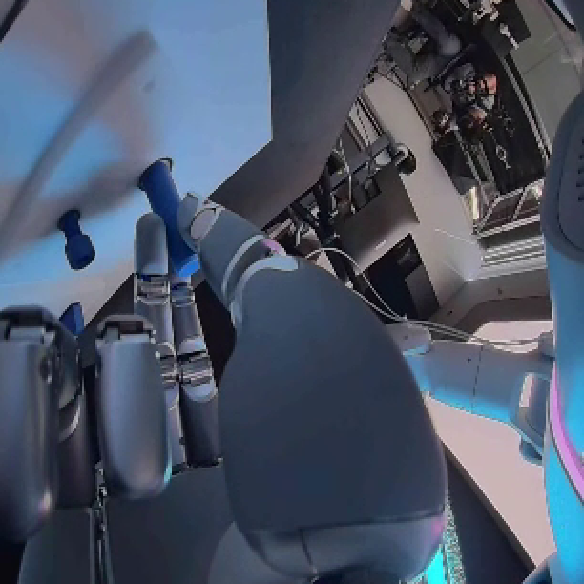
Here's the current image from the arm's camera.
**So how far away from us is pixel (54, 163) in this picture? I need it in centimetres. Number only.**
6.1

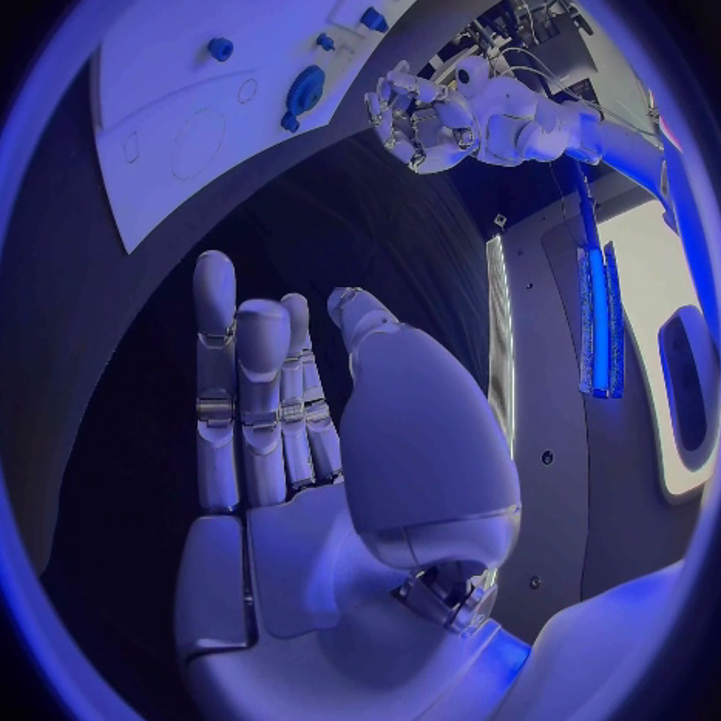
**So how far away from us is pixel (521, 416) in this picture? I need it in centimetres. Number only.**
144.4

